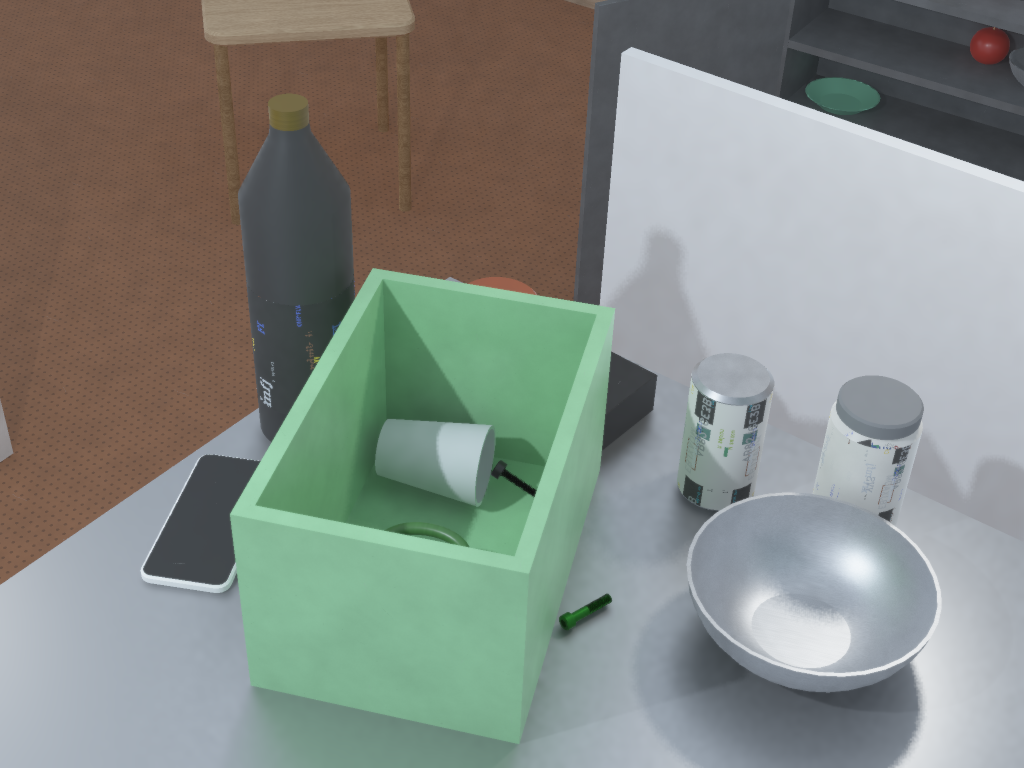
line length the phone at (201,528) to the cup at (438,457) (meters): 0.198
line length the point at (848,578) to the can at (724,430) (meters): 0.150
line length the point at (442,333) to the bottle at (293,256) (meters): 0.139
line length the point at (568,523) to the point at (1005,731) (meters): 0.346
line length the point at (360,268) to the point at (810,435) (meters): 1.596
